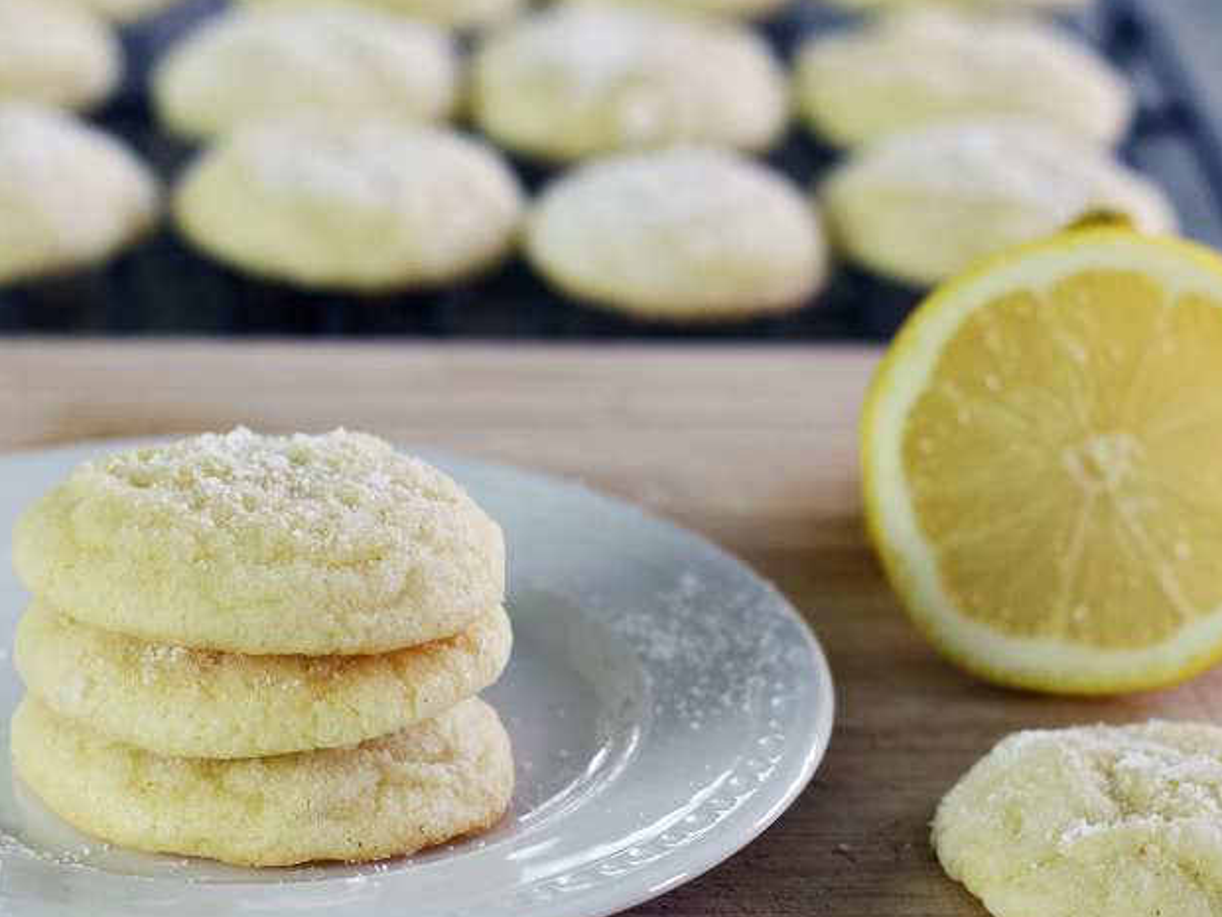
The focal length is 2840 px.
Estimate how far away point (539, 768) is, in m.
0.365
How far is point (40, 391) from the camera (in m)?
0.477
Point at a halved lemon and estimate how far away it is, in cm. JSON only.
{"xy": [1098, 462], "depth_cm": 40.5}
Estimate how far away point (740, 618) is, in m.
0.385
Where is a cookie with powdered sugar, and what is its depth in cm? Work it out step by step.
Position in the image: (274, 791)
Edge pixels: (30, 787), (511, 791)
Size in the image = sqrt((511 - 30)^2 + (791 - 787)^2) = 481 px
True size ≈ 5.8 cm
Depth = focal length * true size / size in the image = 2840 * 5.8 / 481 = 34.2 cm
